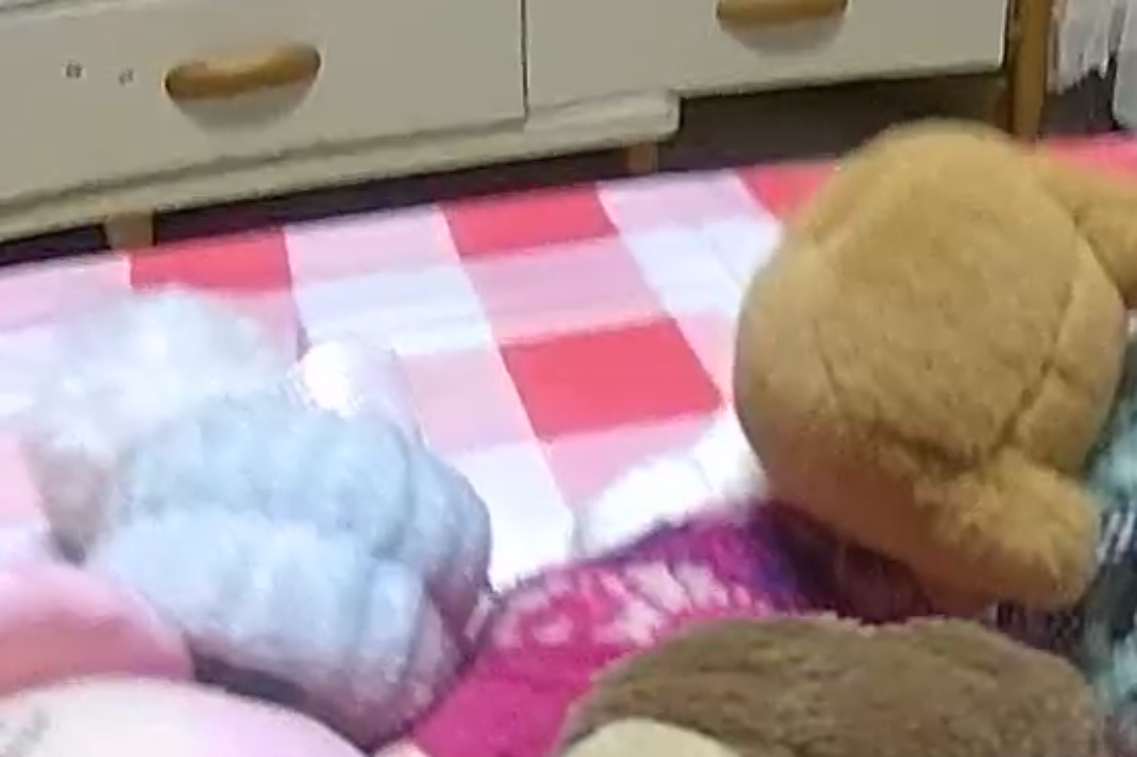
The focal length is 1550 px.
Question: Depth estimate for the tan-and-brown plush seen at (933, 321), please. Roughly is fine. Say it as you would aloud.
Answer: Two hundred nineteen millimetres.

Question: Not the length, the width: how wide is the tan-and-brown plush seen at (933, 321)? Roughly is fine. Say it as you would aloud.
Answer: Fifty-seven millimetres.

